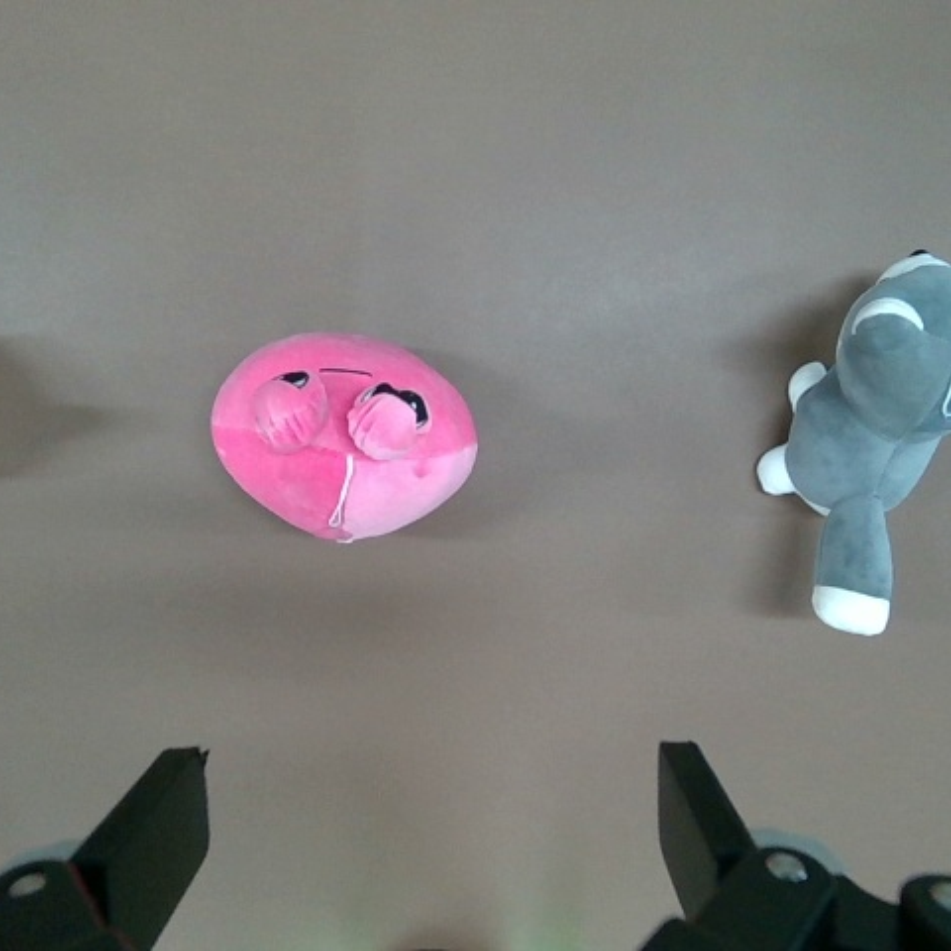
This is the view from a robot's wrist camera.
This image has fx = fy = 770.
the pink toy at (335, 426) in-plane gripper correction - left: 8.0 centimetres; up: 5.5 centimetres
forward gap from the fingertips along the gripper's pointing direction to the pink toy at (335, 426) - 33.4 centimetres
